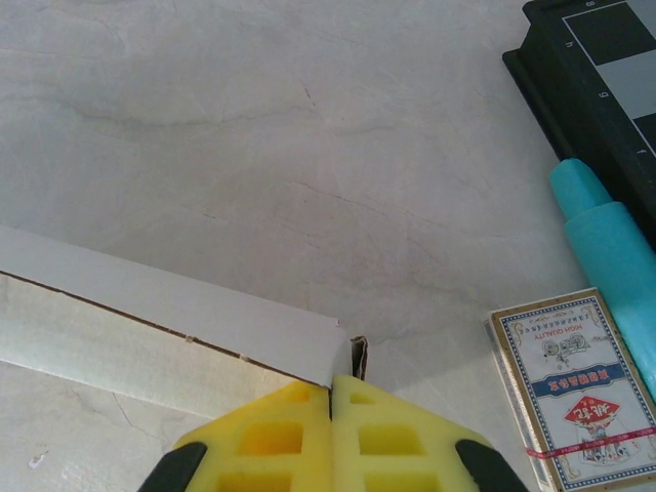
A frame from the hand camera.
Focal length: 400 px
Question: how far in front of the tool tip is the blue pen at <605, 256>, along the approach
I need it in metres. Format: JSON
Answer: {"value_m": 0.118}

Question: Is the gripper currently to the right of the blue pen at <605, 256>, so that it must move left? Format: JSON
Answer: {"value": false}

